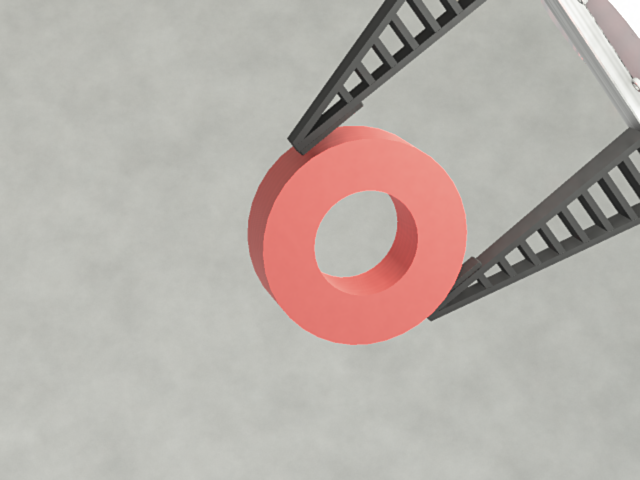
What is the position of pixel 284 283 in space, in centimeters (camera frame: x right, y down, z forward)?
(-1.0, 1.3, 47.0)

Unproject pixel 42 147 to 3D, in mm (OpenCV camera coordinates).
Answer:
(-323, -108, 1878)

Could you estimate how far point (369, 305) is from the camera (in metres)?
0.479

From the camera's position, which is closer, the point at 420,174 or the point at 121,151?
the point at 420,174

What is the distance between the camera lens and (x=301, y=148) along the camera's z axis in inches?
18.39

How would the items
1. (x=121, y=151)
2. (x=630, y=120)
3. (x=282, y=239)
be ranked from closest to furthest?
(x=282, y=239) → (x=630, y=120) → (x=121, y=151)

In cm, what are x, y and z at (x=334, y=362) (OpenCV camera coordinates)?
(1.6, 13.3, 175.2)

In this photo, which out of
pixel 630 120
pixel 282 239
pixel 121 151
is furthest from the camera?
pixel 121 151

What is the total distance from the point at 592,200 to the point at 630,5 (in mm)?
70

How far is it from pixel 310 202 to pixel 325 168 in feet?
0.035

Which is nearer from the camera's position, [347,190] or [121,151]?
[347,190]

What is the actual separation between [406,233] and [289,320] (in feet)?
4.240

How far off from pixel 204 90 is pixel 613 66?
4.803 feet

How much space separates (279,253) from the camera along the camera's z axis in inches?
18.38

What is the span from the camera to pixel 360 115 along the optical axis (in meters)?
1.914

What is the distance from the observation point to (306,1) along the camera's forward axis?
1996 mm

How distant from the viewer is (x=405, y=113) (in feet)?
6.290

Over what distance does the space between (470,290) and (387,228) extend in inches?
52.74

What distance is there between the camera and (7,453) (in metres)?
1.688

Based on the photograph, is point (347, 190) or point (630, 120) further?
point (630, 120)

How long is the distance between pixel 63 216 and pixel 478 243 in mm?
472

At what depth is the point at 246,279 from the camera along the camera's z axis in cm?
179.9

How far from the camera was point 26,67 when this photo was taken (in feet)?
6.345
